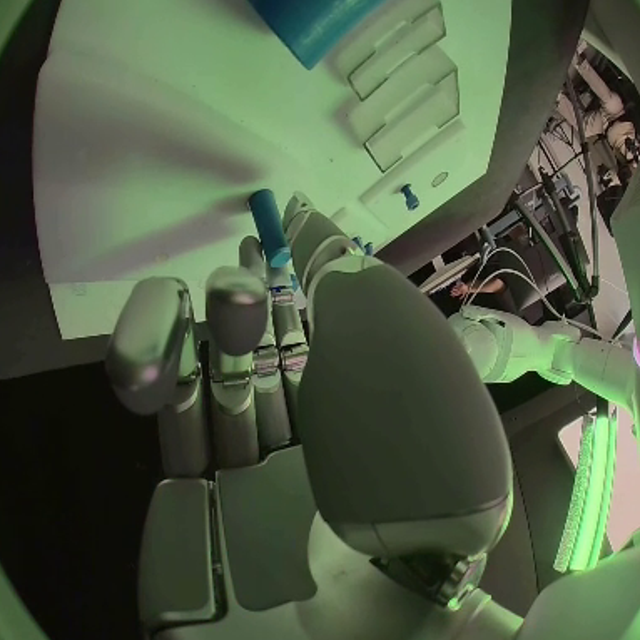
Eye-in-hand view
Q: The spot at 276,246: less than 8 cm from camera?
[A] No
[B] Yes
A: [A] No
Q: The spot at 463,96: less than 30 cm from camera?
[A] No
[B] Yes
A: [B] Yes
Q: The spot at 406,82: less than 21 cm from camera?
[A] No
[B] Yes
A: [B] Yes
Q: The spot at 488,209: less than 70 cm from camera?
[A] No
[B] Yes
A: [B] Yes
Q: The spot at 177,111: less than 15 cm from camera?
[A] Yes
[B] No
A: [A] Yes
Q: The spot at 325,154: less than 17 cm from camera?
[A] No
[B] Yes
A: [B] Yes
